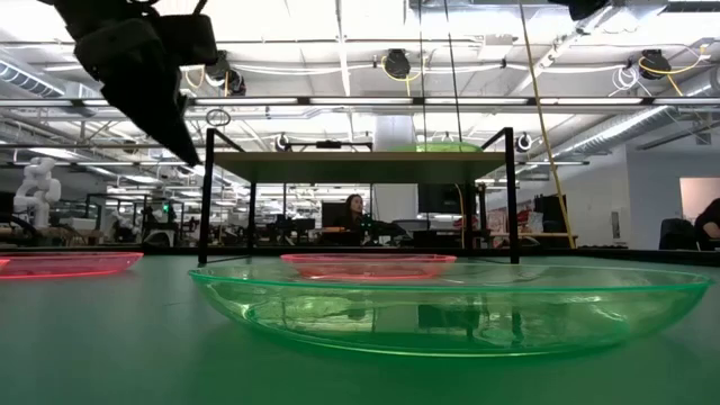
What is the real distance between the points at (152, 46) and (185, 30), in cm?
3.3
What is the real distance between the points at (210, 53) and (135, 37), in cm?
11.2
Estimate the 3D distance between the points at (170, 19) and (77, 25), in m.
0.073
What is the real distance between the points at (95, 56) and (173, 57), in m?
0.117
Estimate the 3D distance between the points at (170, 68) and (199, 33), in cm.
5.8
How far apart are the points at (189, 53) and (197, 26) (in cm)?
3.0
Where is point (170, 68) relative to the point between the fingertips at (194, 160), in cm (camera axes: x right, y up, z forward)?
0.2, 7.2, -4.8
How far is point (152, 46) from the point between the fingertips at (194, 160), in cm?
10.5
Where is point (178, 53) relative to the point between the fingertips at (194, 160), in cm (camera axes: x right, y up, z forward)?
-1.5, 10.4, 0.0
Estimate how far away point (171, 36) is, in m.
0.335
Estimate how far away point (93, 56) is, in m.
0.254
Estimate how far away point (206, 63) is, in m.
0.387
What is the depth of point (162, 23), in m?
0.333
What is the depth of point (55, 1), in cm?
31.8
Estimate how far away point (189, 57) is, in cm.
37.0
